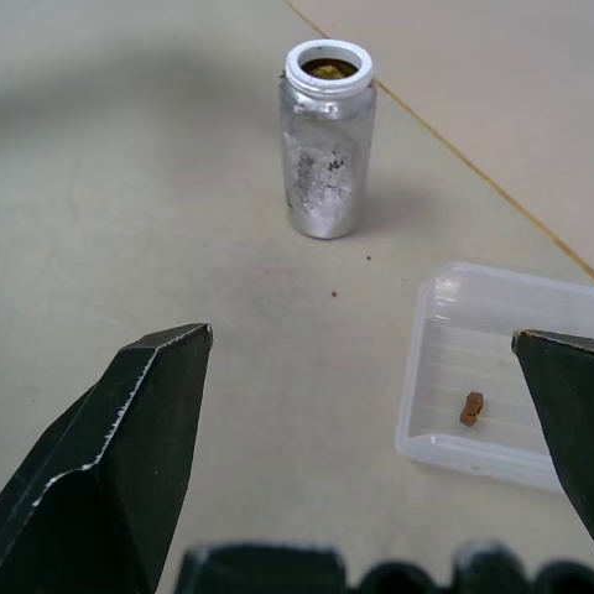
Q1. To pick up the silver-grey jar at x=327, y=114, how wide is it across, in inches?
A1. approximately 2.0 in

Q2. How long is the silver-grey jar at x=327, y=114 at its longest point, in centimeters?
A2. approximately 11.3 cm

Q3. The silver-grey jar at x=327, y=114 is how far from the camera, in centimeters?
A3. approximately 25.5 cm

